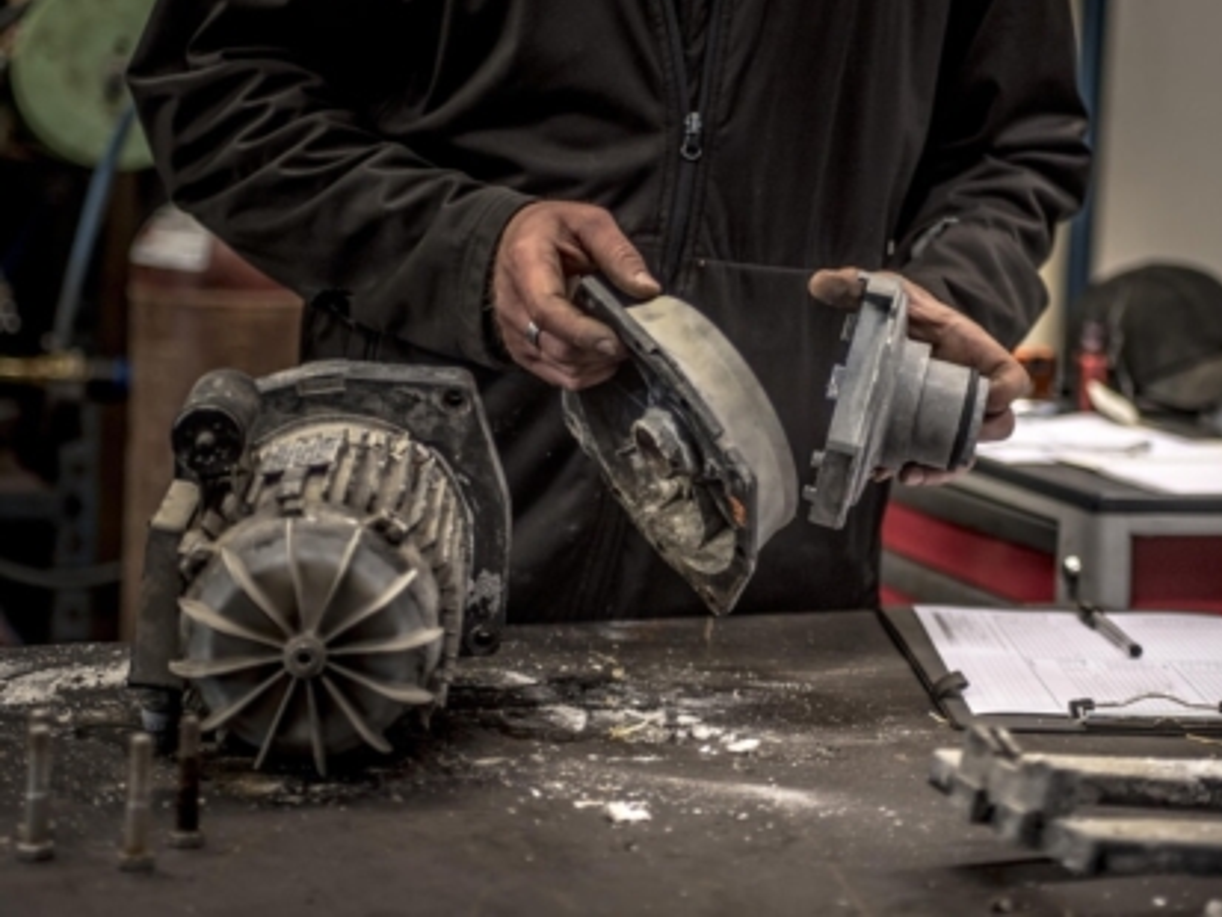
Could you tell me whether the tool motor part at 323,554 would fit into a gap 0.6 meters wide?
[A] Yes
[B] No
[A]
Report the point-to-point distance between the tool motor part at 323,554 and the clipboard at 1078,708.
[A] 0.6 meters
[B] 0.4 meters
[A]
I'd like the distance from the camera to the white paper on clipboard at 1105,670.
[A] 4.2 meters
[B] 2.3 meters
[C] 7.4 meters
[B]
